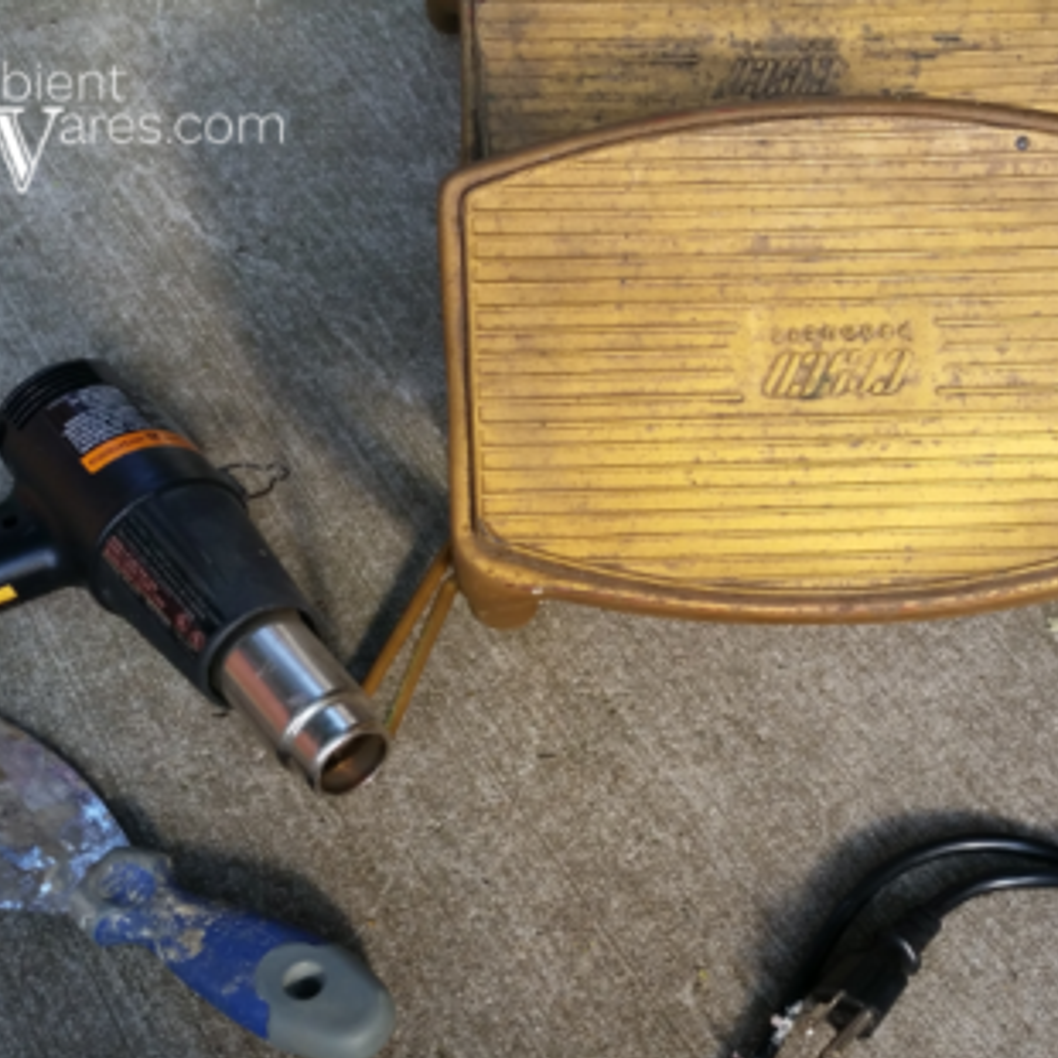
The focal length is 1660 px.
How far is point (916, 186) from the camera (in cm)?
59.4
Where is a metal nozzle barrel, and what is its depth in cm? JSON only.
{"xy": [302, 704], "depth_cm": 62.1}
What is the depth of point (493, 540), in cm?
59.6
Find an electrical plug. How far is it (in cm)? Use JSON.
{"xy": [868, 984], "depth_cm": 63.7}
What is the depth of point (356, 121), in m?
0.853
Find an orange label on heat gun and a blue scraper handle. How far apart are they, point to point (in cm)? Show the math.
Orange label on heat gun: at (131, 448), depth ≈ 66.3 cm
Blue scraper handle: at (240, 960), depth ≈ 63.7 cm
Difference in the image plane ≈ 20.5 cm
Depth difference = 66.3 - 63.7 = 2.6 cm
Distance = √(difference in the image plane² + depth difference²) = √(20.5² + 2.6²) = 20.7 cm
